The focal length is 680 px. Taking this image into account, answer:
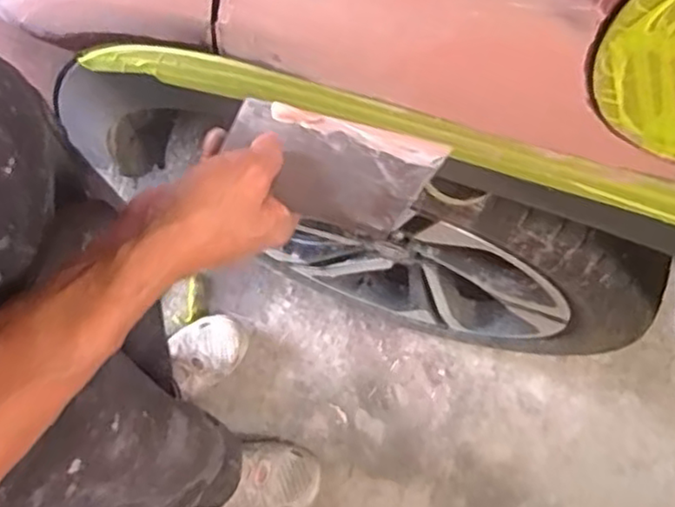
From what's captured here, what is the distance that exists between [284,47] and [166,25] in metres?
0.096

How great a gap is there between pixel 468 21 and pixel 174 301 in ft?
3.412

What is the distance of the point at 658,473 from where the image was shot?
1.262m

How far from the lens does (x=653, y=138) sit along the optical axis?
0.410 m

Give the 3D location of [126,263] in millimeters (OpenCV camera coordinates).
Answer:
(-106, 3, 340)

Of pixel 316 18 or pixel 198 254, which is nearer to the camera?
pixel 198 254

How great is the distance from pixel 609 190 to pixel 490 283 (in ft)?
1.399

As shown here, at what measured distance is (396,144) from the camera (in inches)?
17.40

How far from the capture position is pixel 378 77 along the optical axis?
0.439 metres

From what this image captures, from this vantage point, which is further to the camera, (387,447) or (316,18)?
(387,447)

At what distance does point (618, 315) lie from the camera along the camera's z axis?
793 mm

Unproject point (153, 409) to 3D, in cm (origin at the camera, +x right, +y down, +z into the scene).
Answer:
(-17.8, 14.6, 67.5)

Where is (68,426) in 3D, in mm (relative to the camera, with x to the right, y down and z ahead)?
(-209, 130, 542)

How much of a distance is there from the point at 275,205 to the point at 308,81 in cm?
13.8

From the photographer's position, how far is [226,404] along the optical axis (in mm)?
1262

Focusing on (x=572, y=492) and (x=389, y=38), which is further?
(x=572, y=492)

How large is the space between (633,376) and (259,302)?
0.715 meters

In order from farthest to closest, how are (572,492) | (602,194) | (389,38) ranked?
(572,492)
(602,194)
(389,38)

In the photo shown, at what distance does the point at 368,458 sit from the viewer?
1.246 m

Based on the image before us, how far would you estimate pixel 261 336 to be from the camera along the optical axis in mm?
1311

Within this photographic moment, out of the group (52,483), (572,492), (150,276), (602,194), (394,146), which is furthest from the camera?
(572,492)

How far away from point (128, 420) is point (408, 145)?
0.357 metres

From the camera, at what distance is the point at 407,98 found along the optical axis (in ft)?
1.492
